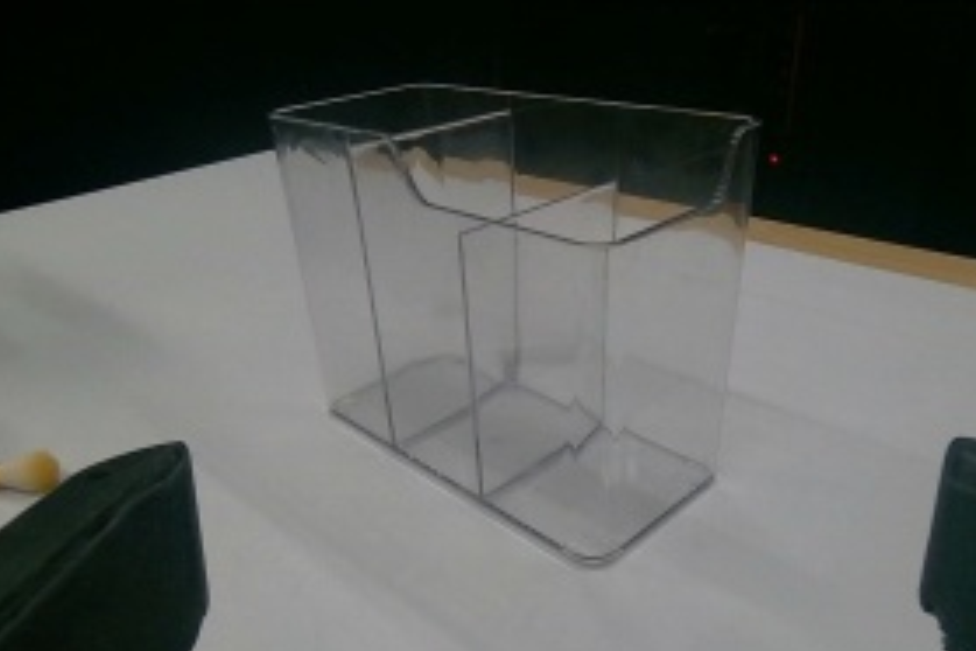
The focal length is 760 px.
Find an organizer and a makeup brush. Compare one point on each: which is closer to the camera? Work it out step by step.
Organizer: pixel (582, 376), depth ≈ 16.8 cm
Makeup brush: pixel (26, 474), depth ≈ 23.4 cm
Depths: 16.8 < 23.4
Closer: organizer
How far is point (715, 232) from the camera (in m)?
0.175
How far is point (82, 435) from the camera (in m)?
0.267
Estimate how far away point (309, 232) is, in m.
0.230
